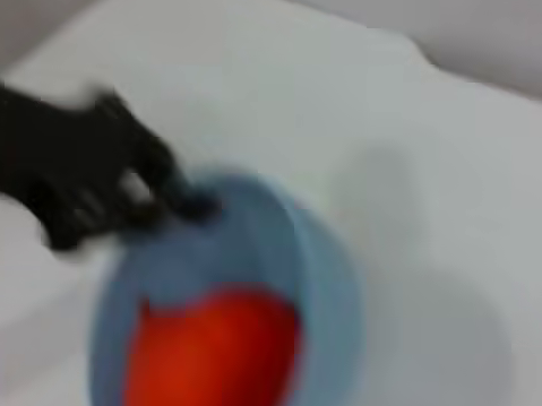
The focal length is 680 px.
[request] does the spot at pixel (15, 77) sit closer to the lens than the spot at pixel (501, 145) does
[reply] no
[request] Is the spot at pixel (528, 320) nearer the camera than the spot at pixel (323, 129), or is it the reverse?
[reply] the spot at pixel (528, 320)
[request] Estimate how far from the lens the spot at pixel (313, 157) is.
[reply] 20.4 inches
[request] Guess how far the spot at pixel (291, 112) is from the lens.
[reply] 22.0 inches
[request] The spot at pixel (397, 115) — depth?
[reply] 20.1 inches
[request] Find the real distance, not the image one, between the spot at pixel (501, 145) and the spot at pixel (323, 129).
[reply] 5.5 inches
